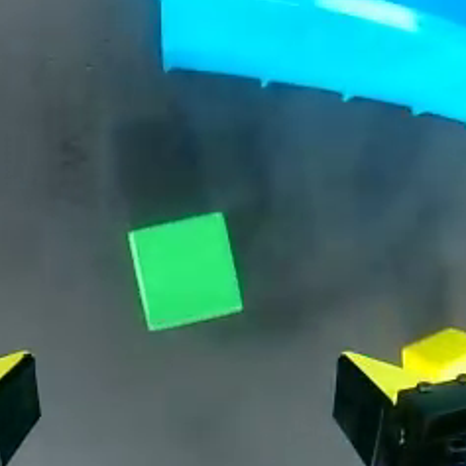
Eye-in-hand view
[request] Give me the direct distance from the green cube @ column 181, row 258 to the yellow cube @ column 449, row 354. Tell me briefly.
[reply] Around 10.8 cm, point to point.
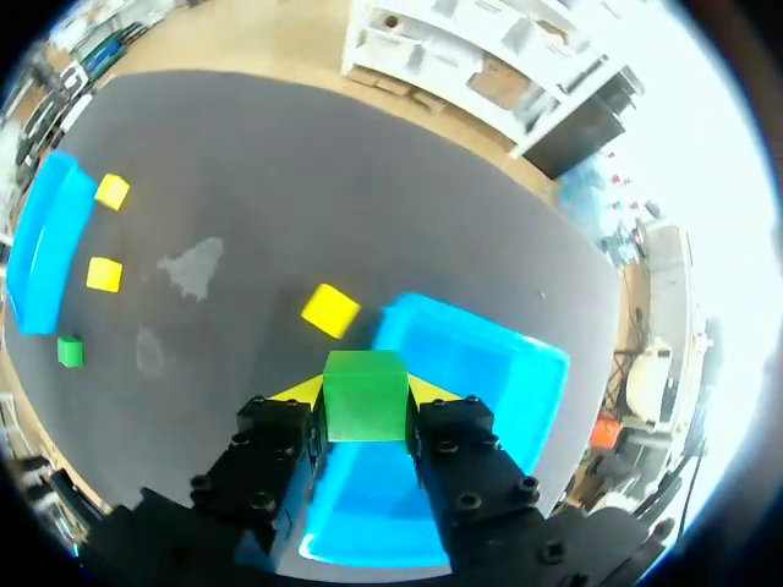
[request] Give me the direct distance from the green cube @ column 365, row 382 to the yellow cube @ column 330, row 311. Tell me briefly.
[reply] Around 9.5 cm, point to point.
